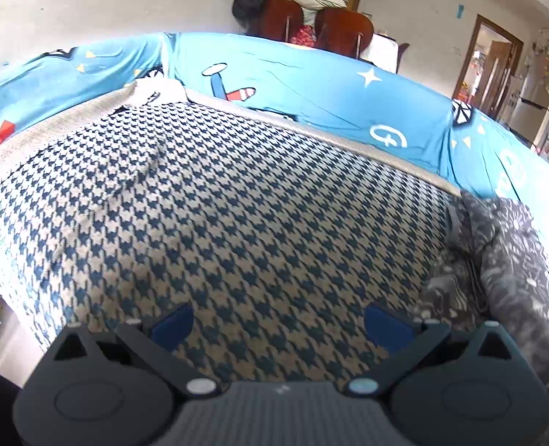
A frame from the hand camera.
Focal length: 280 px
pixel (494,267)/pixel (101,149) closer to camera ... Pixel (494,267)
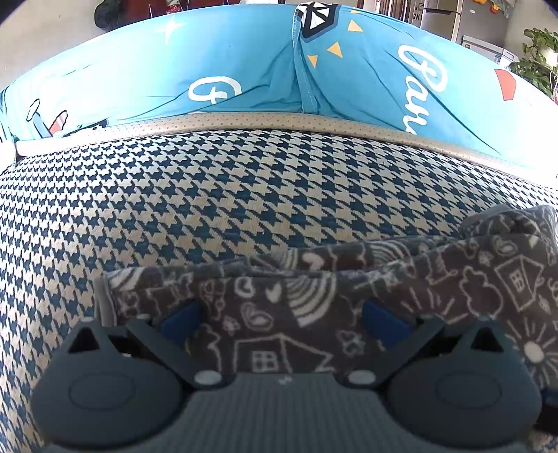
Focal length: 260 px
pixel (85,281)/pixel (316,89) closer to camera ... Pixel (85,281)
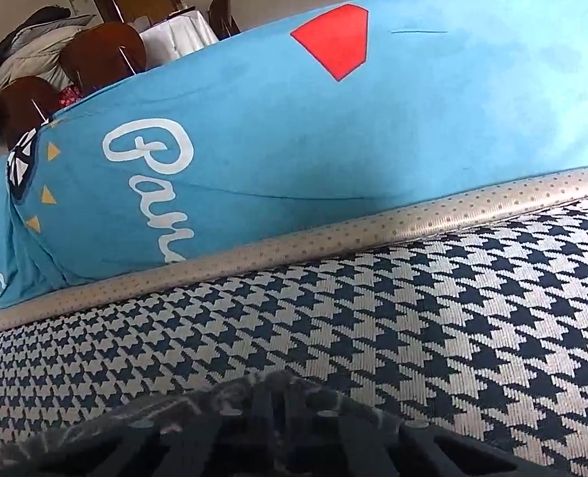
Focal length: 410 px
pixel (520,357)/pixel (352,369) closer to camera ... Pixel (520,357)
